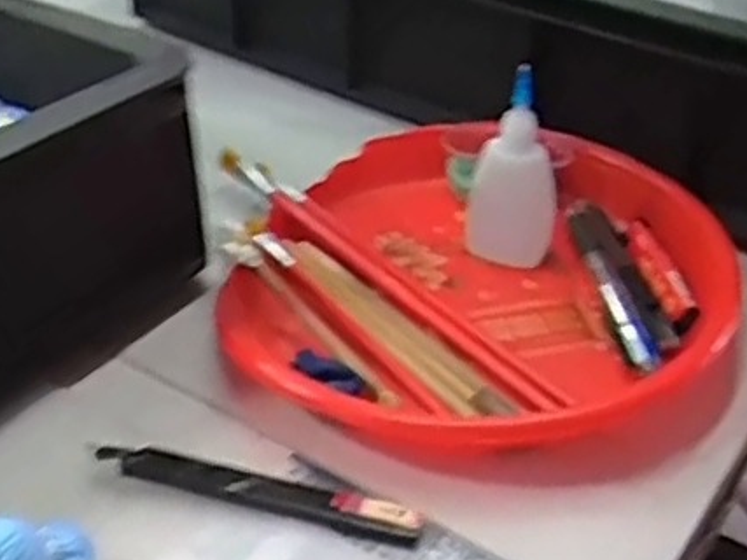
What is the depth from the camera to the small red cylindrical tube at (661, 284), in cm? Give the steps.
Edge pixels: (629, 222), (692, 324)
True size parallel to the image plane ≈ 6.1 cm
Apparent size = sqrt((692 - 629)^2 + (324 - 222)^2) = 120 px
Focal length ≈ 1050 px
Distance = focal length * true size / apparent size = 1050 * 6.1 / 120 = 53.4 cm
